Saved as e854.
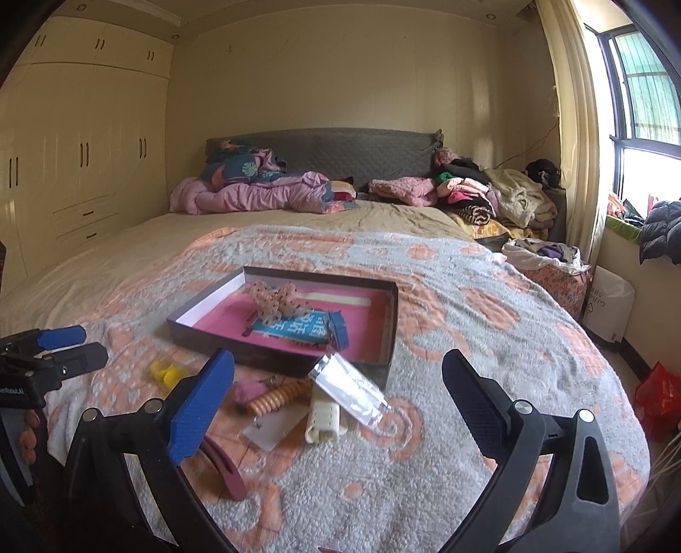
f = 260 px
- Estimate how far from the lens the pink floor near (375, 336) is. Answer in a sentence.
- From the look of it, the pink floor near (375, 336) is 356 mm from the camera.
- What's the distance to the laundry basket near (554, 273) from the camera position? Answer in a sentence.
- The distance between the lens and the laundry basket near (554, 273) is 950 mm.
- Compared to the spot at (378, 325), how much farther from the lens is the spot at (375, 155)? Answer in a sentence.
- The spot at (375, 155) sits deeper in the scene than the spot at (378, 325), by 1564 mm.
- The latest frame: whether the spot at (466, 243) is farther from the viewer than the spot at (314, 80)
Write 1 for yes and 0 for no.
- 0
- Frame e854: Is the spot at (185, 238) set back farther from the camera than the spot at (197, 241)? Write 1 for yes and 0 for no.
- 1
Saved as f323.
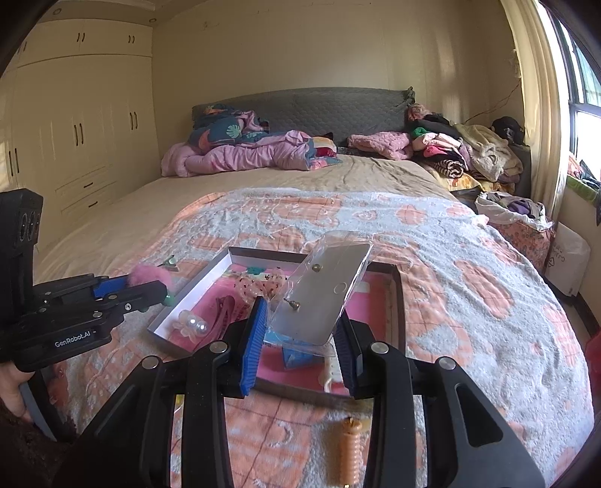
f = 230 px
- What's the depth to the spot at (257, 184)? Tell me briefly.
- The depth at the spot at (257, 184) is 996 mm.
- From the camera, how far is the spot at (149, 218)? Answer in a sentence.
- Along the camera's viewing axis, the spot at (149, 218) is 733 mm out.
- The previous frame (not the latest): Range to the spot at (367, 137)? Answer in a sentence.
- Measured from the camera, the spot at (367, 137) is 1935 mm away.
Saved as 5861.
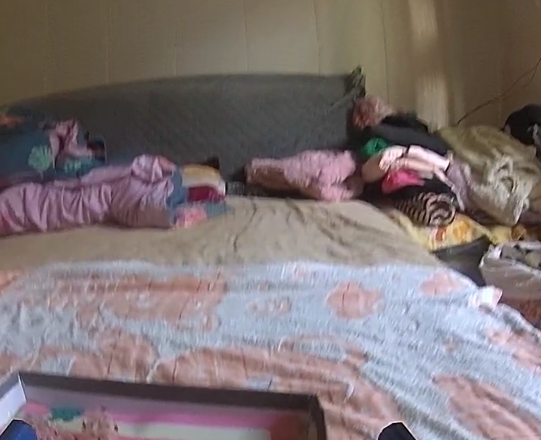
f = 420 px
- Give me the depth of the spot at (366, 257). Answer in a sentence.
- From the viewpoint of this photo, the spot at (366, 257) is 901 mm away.
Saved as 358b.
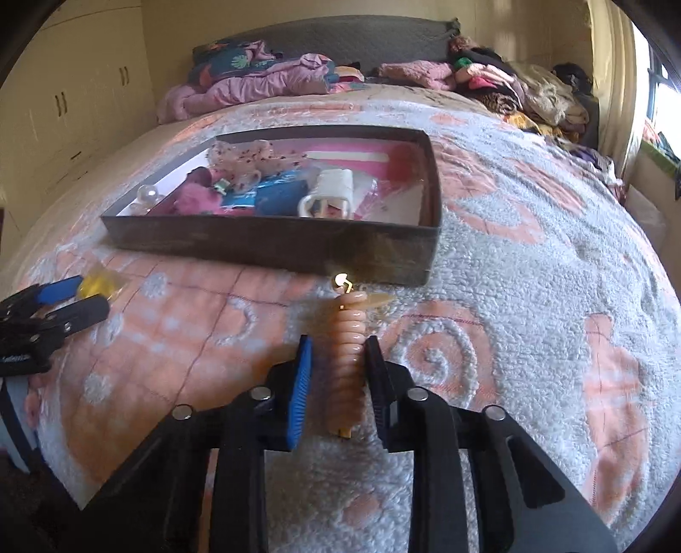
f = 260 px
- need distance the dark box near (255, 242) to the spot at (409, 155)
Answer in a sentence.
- Measured in 3D, the distance from the dark box near (255, 242) to the spot at (409, 155) is 224 mm.
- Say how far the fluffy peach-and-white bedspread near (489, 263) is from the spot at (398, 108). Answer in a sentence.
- A straight line from the fluffy peach-and-white bedspread near (489, 263) to the spot at (398, 108) would be 570 mm long.
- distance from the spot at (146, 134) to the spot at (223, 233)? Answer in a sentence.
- The 3D distance between the spot at (146, 134) and the spot at (223, 233) comes to 1566 mm.
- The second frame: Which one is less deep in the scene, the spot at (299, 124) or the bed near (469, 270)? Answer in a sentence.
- Between the bed near (469, 270) and the spot at (299, 124), the nearer to the camera turns out to be the bed near (469, 270).
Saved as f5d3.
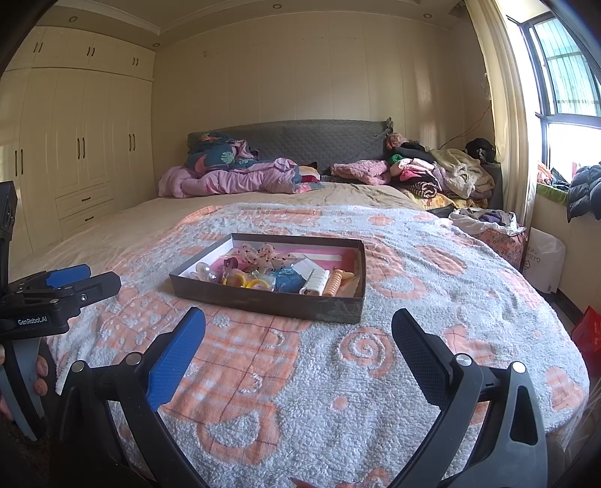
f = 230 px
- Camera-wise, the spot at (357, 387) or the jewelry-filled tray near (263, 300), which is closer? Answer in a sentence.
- Of the spot at (357, 387) and the jewelry-filled tray near (263, 300), the one in front from the camera's view is the spot at (357, 387).
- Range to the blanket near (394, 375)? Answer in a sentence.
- The blanket near (394, 375) has a depth from the camera of 194 mm.
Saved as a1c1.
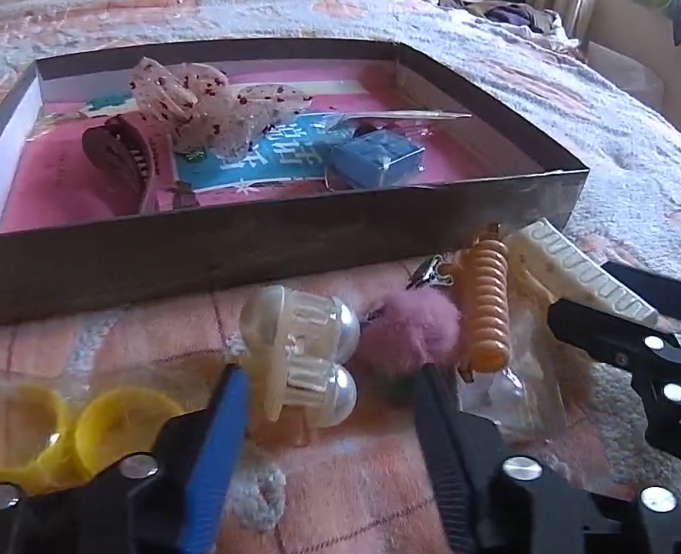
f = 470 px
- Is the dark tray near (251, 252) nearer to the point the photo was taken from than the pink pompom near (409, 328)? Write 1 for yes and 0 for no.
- 0
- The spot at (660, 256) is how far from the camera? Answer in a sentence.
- From the viewpoint of this photo, the spot at (660, 256) is 246 mm away.
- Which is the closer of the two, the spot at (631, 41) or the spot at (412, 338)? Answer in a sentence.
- Of the spot at (412, 338) and the spot at (631, 41), the one nearer the lens is the spot at (412, 338).
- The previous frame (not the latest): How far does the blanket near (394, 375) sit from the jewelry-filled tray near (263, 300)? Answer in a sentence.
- Measured in 3D, the distance from the jewelry-filled tray near (263, 300) to the blanket near (394, 375) is 187 mm.
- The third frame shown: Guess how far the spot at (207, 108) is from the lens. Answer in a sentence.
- From the lens, the spot at (207, 108) is about 2032 mm away.
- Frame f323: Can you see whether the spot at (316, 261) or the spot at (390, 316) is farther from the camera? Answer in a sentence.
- Between the spot at (316, 261) and the spot at (390, 316), the more distant from the lens is the spot at (390, 316).
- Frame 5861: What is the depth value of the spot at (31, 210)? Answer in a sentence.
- The range from the camera to the spot at (31, 210) is 1270 mm.
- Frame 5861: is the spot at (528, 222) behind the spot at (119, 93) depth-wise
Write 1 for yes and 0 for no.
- 0
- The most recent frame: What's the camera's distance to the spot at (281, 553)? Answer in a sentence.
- From where the picture was taken, the spot at (281, 553) is about 113 mm away.
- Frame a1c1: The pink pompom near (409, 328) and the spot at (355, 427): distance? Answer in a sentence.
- Measured in 3D, the distance from the pink pompom near (409, 328) to the spot at (355, 427) is 36 mm.
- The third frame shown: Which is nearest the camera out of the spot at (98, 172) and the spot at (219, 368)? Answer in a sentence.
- The nearer to the camera, of the spot at (98, 172) and the spot at (219, 368), is the spot at (219, 368).
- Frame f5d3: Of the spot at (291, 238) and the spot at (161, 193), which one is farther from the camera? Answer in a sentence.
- As for the spot at (161, 193) and the spot at (291, 238), the farther away is the spot at (161, 193).
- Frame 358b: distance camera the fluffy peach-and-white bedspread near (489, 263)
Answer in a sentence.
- The range from the camera to the fluffy peach-and-white bedspread near (489, 263) is 148 mm.
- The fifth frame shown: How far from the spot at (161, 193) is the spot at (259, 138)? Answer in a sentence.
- The actual distance between the spot at (259, 138) and the spot at (161, 193) is close to 1095 mm.
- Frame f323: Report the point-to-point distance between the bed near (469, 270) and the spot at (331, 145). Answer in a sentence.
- The direct distance between the bed near (469, 270) and the spot at (331, 145) works out to 1605 mm.
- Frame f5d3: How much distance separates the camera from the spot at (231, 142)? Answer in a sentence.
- The spot at (231, 142) has a depth from the camera of 1670 mm.
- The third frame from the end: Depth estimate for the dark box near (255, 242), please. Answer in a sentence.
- The range from the camera to the dark box near (255, 242) is 146 mm.
